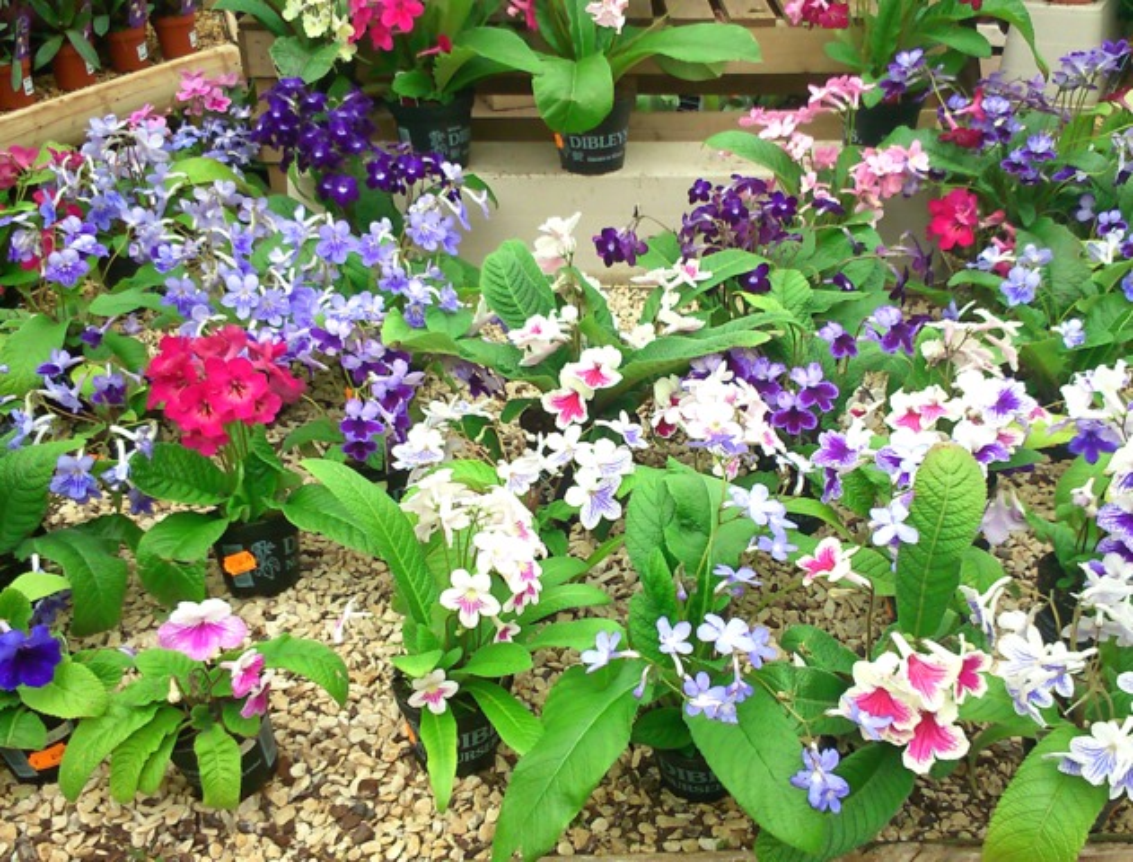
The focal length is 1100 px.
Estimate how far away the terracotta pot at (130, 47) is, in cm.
440.6
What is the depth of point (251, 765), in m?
1.891
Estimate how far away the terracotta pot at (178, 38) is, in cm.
455.5
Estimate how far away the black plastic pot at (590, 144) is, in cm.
343.6
